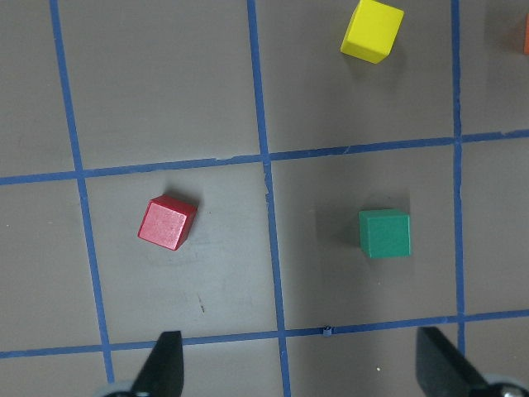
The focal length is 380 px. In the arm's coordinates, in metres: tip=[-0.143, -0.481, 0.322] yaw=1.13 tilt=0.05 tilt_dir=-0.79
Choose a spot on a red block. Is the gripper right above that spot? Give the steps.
Red block: pixel (168, 218)
Going straight down, the gripper lands at: (280, 206)
Gap right in the picture: about -0.130 m
Gap up in the picture: about -0.005 m
Picture right, in the arm's axes = (cos(yaw), sin(yaw)) = (cos(1.13), sin(1.13)) = (0.427, 0.904)
Picture up, in the arm's axes = (-sin(yaw), cos(yaw)) = (-0.904, 0.427)
Move = gap right * picture right + gap up * picture up = -0.130 * (0.427, 0.904) + (-0.005) * (-0.904, 0.427) = (-0.051, -0.120) m
Goal = tip + move = (-0.143, -0.481) + (-0.051, -0.120) = (-0.194, -0.601) m
Distance to move = sqrt((-0.051)^2 + (-0.120)^2) = 0.130 m
Lined up (within 0.02 m)? 0.130 >= 0.02, so no
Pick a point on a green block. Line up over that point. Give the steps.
Green block: pixel (384, 227)
Going straight down, the gripper lands at: (280, 206)
Gap right in the picture: about 0.119 m
Gap up in the picture: about -0.018 m
Picture right, in the arm's axes = (cos(yaw), sin(yaw)) = (cos(1.13), sin(1.13)) = (0.427, 0.904)
Picture up, in the arm's axes = (-sin(yaw), cos(yaw)) = (-0.904, 0.427)
Move = gap right * picture right + gap up * picture up = 0.119 * (0.427, 0.904) + (-0.018) * (-0.904, 0.427) = (0.067, 0.100) m
Goal = tip + move = (-0.143, -0.481) + (0.067, 0.100) = (-0.076, -0.381) m
Distance to move = sqrt(0.067^2 + 0.100^2) = 0.120 m
Already lined up (within 0.02 m)? 0.120 >= 0.02, so no
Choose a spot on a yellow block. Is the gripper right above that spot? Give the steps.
Yellow block: pixel (375, 21)
Going straight down, the gripper lands at: (280, 206)
Gap right in the picture: about 0.100 m
Gap up in the picture: about 0.207 m
Picture right, in the arm's axes = (cos(yaw), sin(yaw)) = (cos(1.13), sin(1.13)) = (0.427, 0.904)
Picture up, in the arm's axes = (-sin(yaw), cos(yaw)) = (-0.904, 0.427)
Move = gap right * picture right + gap up * picture up = 0.100 * (0.427, 0.904) + 0.207 * (-0.904, 0.427) = (-0.144, 0.179) m
Goal = tip + move = (-0.143, -0.481) + (-0.144, 0.179) = (-0.287, -0.302) m
Distance to move = sqrt((-0.144)^2 + 0.179^2) = 0.230 m
Lined up (within 0.02 m)? 0.230 >= 0.02, so no
